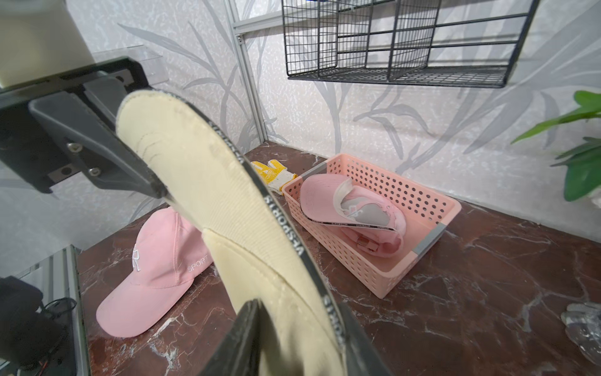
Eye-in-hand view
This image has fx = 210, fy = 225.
Horizontally in the photo, is the path from the pink basket at (430, 209) to the pink cap at (170, 257) to the right or to the left? left
Should the silver rivet at (74, 146) go left or right if it is to be horizontally centred in this photo? right
Which way does the silver rivet at (74, 146) need to move relative to the camera to reach the pink basket at (430, 209), farther or closer? farther
Would moving the gripper ahead by 46 cm carry its fingertips past the pink cap at (170, 257)? Write 1 for yes and 0 for no. 1
Is the silver rivet at (74, 146) down or up from the pink basket at (430, 209), going by the image? up
